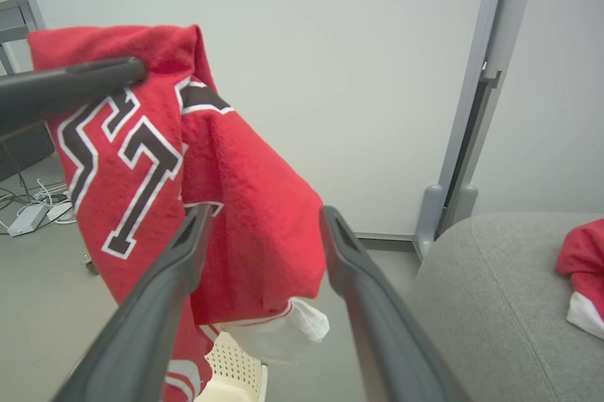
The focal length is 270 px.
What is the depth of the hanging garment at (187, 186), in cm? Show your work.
Real span ~ 9.3 cm
Edges: (79, 229), (275, 152)
Apparent span = sqrt((275 - 79)**2 + (229 - 152)**2) = 211 px
Depth = focal length * real span / apparent span = 270 * 9.3 / 211 = 11.9 cm
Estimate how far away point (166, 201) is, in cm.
11.4
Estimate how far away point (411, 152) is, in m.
0.63
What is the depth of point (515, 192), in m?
0.63
